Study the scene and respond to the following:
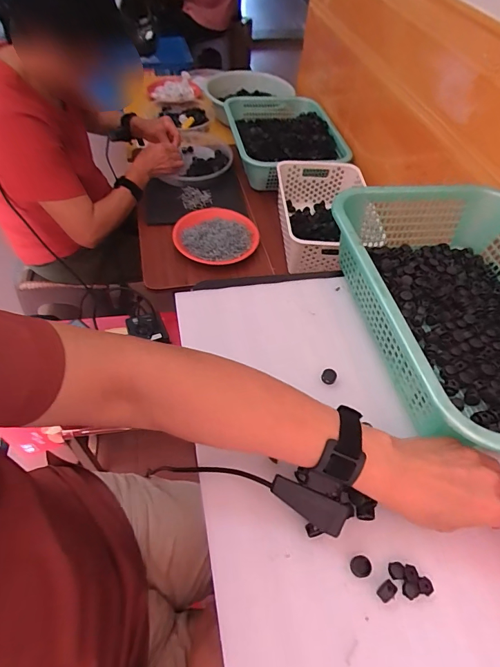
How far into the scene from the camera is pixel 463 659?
1.047 ft

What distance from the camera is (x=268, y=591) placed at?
35.0cm

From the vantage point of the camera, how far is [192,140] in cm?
124.6

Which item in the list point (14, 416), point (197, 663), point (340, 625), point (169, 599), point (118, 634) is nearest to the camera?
point (14, 416)

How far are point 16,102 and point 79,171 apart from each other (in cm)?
19.9

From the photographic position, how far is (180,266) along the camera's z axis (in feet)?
3.03

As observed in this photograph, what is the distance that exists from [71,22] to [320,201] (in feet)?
2.27

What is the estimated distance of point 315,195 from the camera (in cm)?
106.9

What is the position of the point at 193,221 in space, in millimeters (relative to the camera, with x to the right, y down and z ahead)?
(-141, -276, 987)

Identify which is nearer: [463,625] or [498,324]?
[463,625]

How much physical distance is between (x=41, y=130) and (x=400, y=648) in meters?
1.00

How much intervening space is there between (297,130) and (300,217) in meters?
0.35

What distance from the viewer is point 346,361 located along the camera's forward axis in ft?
1.65

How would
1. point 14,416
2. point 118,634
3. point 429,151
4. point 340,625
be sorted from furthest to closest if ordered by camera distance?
1. point 429,151
2. point 118,634
3. point 340,625
4. point 14,416

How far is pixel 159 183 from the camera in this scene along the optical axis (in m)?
1.05

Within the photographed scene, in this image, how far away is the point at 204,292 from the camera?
56.4cm

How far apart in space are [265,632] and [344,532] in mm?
107

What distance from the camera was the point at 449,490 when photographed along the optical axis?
1.090ft

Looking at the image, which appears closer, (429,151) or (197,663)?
(197,663)

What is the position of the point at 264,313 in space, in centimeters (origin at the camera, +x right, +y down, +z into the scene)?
(2.0, -2.7, 54.2)

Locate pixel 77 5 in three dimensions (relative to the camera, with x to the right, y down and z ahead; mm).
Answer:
(-352, -671, 815)

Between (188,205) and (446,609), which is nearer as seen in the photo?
(446,609)

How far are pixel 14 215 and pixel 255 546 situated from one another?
977mm
